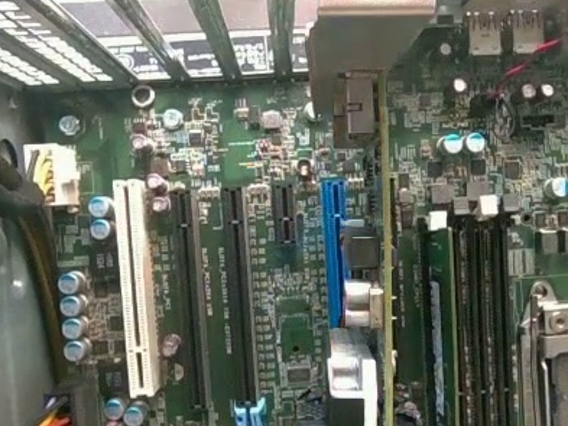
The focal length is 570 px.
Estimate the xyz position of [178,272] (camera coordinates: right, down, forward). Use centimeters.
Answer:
(-4.3, 2.5, 23.7)

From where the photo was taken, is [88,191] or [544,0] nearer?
[544,0]

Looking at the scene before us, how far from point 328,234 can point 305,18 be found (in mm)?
92

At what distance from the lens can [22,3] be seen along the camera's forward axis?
0.484ft

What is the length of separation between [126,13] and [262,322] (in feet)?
0.433

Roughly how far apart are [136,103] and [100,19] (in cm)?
6.9

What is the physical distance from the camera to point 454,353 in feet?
0.680

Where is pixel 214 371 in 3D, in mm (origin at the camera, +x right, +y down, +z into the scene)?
(-29, 67, 239)

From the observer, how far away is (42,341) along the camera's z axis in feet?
0.774

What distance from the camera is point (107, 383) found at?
235mm

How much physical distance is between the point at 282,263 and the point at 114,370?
81mm

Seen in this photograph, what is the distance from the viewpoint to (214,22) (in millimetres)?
172

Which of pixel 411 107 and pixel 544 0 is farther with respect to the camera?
pixel 411 107

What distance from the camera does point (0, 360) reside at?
8.09 inches

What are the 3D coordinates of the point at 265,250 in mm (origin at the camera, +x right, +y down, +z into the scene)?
(-8, 16, 240)

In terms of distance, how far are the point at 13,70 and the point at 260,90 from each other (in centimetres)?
9.1

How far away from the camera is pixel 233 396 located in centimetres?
23.9

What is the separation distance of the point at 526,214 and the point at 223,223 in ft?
0.424

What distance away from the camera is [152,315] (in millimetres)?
233

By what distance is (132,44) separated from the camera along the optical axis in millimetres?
201
